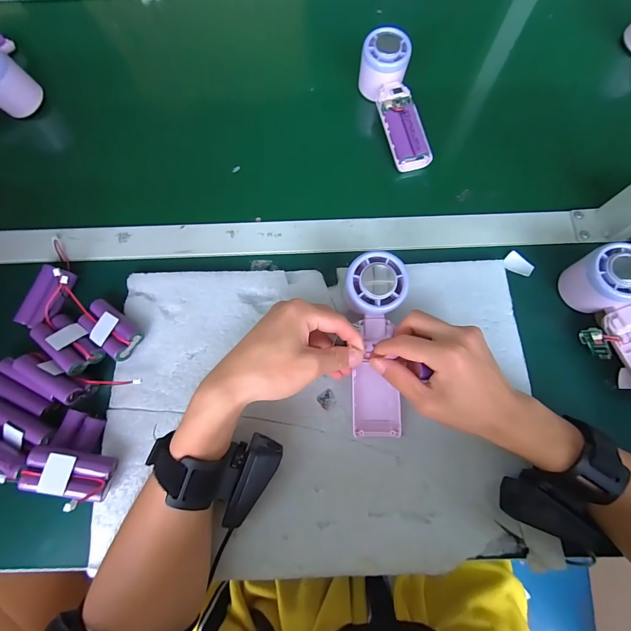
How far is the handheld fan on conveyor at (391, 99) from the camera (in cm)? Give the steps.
Opposite edges: (377, 28), (405, 172)
Actual size ≈ 18.1 cm
Size in the image = √((405 - 377)² + (172 - 28)²) = 147 px
Focal length ≈ 330 px
Distance from the camera = focal length × actual size / size in the image = 330 × 18.1 / 147 = 40.6 cm
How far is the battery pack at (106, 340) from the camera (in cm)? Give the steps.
Opposite edges: (82, 315), (130, 355)
Actual size ≈ 6.3 cm
Size in the image = √((130 - 82)² + (355 - 315)²) = 62 px
Distance from the camera = focal length × actual size / size in the image = 330 × 6.3 / 62 = 33.5 cm
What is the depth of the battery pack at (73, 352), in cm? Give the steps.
Opposite edges: (37, 324), (82, 372)
Actual size ≈ 6.6 cm
Size in the image = √((82 - 37)² + (372 - 324)²) = 66 px
Distance from the camera = focal length × actual size / size in the image = 330 × 6.6 / 66 = 33.0 cm
